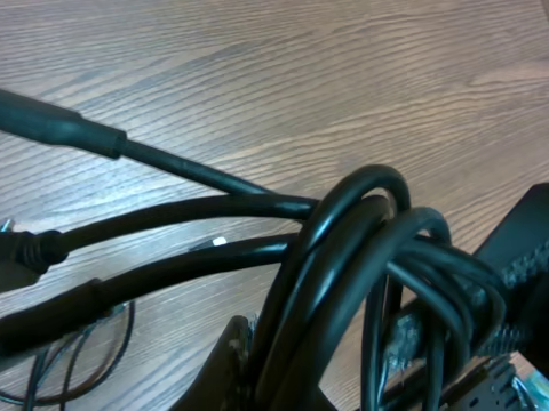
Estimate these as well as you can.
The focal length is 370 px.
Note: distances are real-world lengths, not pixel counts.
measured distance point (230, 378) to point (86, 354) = 32.1 cm
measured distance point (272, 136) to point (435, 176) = 24.3 cm
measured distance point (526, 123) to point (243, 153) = 49.4 cm
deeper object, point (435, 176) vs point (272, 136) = point (435, 176)
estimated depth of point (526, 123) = 61.2 cm
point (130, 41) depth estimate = 37.6 cm
